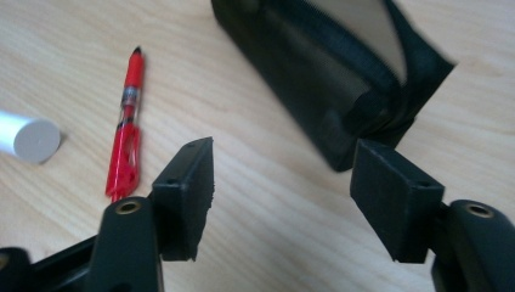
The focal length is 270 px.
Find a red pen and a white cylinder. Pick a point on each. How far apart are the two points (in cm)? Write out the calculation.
Red pen: at (126, 128), depth ~ 16.7 cm
White cylinder: at (30, 139), depth ~ 15.2 cm
Gap in the image plane ~ 4.9 cm
Depth gap = 16.7 - 15.2 = 1.5 cm
Distance = sqrt(gap in the image plane**2 + depth gap**2) = sqrt(4.9**2 + 1.5**2) = 5.1 cm
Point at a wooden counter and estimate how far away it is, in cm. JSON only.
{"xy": [273, 242], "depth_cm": 13.7}
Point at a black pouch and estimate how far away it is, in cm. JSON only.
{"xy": [316, 73], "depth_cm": 13.4}
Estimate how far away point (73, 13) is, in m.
0.27
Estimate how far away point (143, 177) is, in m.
0.16
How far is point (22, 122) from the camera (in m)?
0.15
